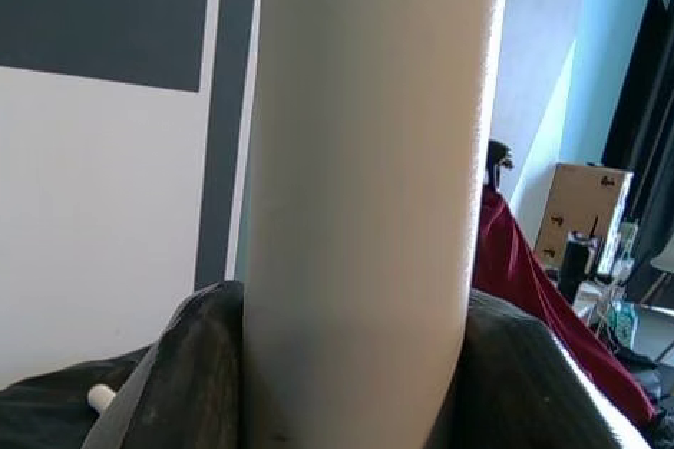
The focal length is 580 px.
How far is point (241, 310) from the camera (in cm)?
8.3
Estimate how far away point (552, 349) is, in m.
0.070
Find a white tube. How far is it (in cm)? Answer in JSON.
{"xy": [379, 26], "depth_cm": 6.6}
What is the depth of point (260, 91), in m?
0.076
